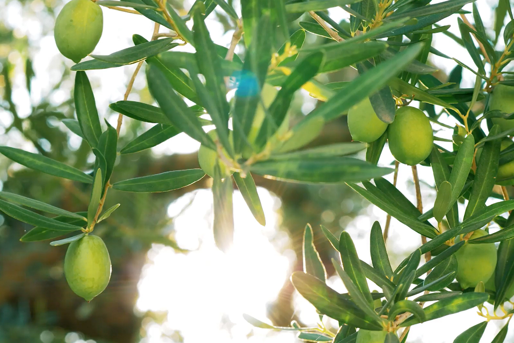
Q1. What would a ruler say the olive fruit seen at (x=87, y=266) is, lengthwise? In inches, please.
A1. Around 1.0 in long.

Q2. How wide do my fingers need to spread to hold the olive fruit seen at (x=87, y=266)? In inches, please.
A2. Maybe 0.7 in.

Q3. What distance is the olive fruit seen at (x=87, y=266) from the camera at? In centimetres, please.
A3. Close to 28.7 cm.

